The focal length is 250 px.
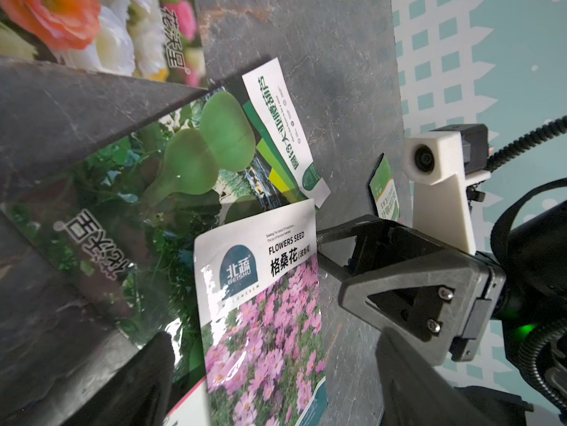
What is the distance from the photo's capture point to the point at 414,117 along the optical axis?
0.591 meters

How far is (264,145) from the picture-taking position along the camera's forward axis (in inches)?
7.04

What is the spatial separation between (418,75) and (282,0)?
48.9cm

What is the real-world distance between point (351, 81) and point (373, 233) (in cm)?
19.7

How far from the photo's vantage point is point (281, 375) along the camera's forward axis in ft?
0.597

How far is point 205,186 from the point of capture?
13.7 centimetres

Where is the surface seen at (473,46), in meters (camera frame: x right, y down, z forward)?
(0.375, -0.309, 0.506)

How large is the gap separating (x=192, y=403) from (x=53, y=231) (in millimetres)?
98

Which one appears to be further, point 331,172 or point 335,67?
point 335,67

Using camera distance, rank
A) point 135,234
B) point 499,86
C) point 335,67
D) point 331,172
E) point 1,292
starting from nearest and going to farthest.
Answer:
point 1,292, point 135,234, point 331,172, point 335,67, point 499,86

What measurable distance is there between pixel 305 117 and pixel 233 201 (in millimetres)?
116

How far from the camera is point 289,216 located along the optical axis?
7.17 inches

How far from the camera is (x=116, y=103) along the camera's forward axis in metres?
0.102

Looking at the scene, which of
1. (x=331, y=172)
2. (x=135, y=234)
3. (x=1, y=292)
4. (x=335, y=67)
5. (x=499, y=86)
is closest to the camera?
(x=1, y=292)

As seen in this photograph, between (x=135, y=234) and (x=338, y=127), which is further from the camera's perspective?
(x=338, y=127)

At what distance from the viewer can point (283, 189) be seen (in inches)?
7.63

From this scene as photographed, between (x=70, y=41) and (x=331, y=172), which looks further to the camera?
(x=331, y=172)

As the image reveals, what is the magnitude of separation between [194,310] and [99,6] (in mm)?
133

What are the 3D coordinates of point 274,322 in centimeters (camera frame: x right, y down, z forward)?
(-0.7, 7.0, 17.7)

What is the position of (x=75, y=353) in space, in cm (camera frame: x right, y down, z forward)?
(-7.5, 4.7, 9.0)

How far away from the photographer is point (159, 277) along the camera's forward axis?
115mm

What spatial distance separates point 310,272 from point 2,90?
0.624 feet

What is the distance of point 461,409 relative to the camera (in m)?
0.064
